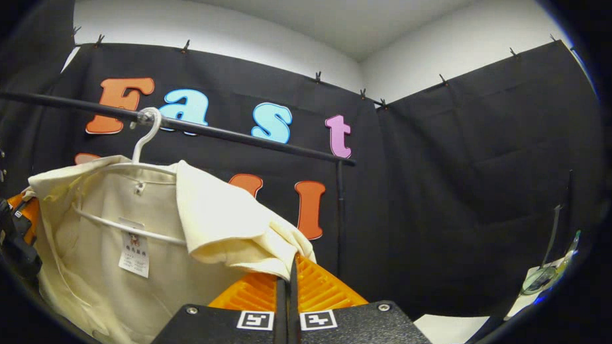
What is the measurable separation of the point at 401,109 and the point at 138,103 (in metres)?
1.586

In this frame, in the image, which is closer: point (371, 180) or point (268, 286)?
point (268, 286)

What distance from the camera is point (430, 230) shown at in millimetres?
1006

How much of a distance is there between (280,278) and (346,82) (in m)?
2.398

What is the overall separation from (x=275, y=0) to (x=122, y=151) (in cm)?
205.0

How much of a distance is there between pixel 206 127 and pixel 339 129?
98.4 centimetres

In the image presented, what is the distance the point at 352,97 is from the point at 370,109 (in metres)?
0.171

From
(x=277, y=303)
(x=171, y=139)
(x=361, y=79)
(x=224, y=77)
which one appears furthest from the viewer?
(x=361, y=79)

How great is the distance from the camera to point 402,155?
126.8cm

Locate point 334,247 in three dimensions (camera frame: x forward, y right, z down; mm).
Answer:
(974, 144, 417)

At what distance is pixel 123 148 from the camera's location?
2.005ft

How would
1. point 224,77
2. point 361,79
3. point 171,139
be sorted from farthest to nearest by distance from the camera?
point 361,79
point 224,77
point 171,139

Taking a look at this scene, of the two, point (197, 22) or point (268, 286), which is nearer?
point (268, 286)

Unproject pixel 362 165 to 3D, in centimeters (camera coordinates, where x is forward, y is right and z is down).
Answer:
(121.6, 33.5, -4.3)

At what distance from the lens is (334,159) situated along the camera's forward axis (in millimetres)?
497

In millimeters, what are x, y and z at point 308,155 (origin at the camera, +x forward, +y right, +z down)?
(451, 5, -41)

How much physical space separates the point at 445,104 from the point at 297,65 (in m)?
1.445

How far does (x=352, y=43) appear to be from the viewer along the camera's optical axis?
1981 millimetres

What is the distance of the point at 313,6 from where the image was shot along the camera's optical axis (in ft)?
4.814

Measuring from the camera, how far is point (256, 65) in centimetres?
104.6

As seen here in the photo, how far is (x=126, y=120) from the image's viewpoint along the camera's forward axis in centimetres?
22.6

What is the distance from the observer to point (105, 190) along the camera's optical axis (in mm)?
206

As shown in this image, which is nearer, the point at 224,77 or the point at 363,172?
the point at 224,77
